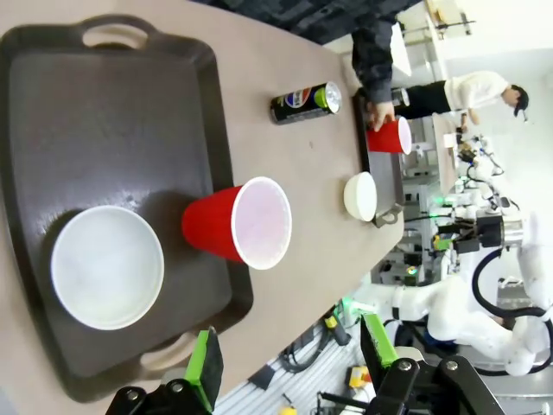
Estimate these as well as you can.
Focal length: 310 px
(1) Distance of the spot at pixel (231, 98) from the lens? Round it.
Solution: approximately 45 centimetres
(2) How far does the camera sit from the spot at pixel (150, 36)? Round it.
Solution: approximately 31 centimetres
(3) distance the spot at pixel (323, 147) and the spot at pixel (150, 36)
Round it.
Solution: approximately 43 centimetres
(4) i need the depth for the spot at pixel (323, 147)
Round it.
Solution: approximately 66 centimetres
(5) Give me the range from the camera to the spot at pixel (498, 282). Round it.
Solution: approximately 300 centimetres
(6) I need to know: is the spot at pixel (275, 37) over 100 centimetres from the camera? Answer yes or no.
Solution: no
